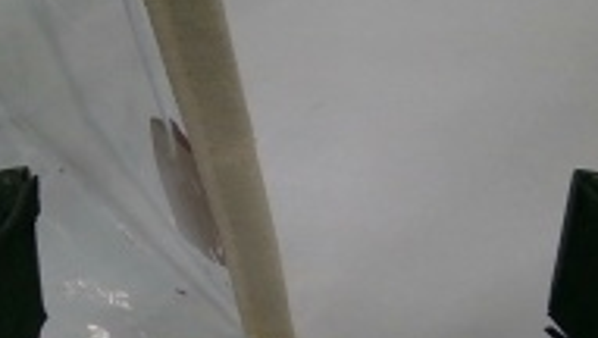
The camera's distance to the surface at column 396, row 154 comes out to 8 inches.
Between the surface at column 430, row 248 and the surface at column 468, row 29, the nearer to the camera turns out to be the surface at column 430, row 248.
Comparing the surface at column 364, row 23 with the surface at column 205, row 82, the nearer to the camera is the surface at column 205, row 82.
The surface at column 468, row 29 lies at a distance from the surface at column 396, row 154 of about 3 inches.
